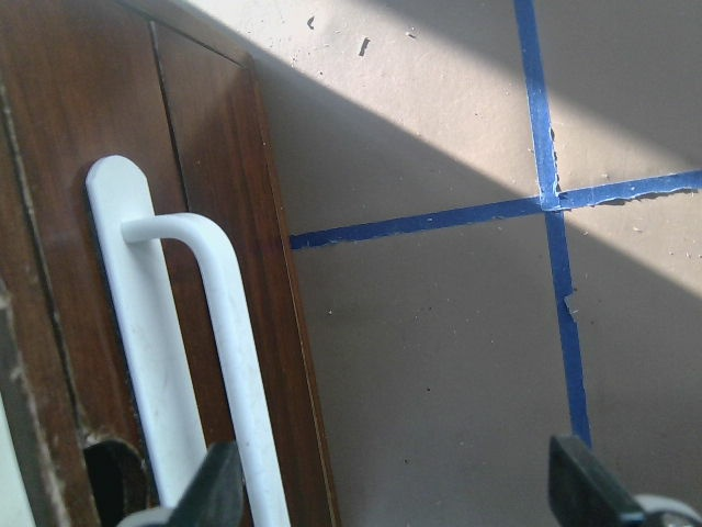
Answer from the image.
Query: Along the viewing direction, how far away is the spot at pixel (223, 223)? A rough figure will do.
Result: About 24 cm from the camera.
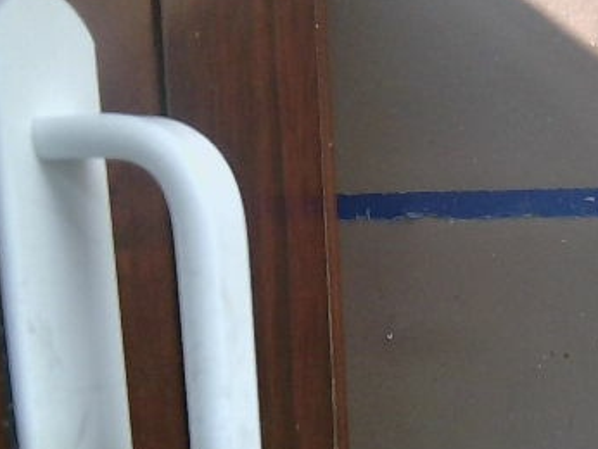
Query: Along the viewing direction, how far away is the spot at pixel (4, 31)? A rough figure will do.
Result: About 13 cm from the camera.
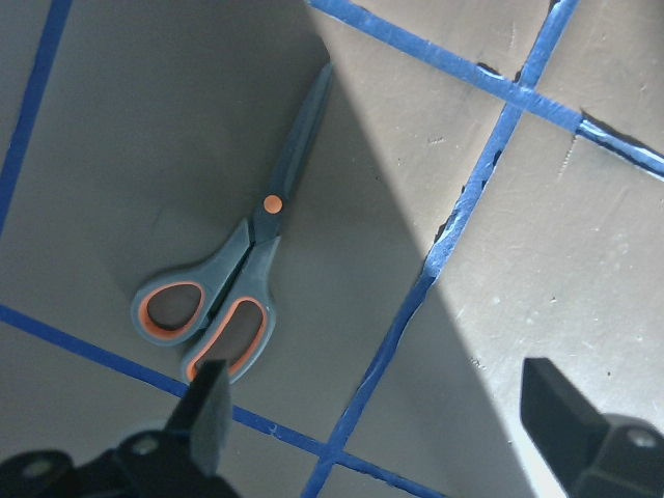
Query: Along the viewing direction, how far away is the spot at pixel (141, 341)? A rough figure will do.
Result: About 29 cm from the camera.
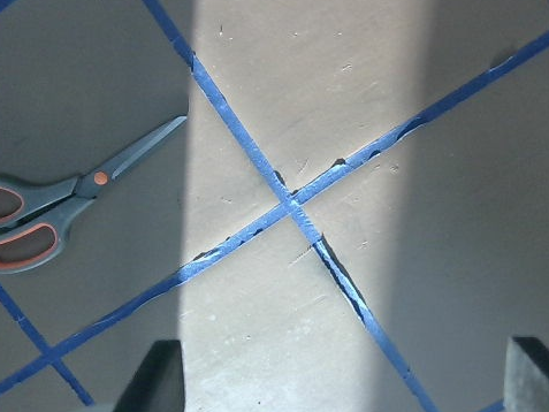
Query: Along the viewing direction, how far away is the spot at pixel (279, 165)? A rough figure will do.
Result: About 41 cm from the camera.
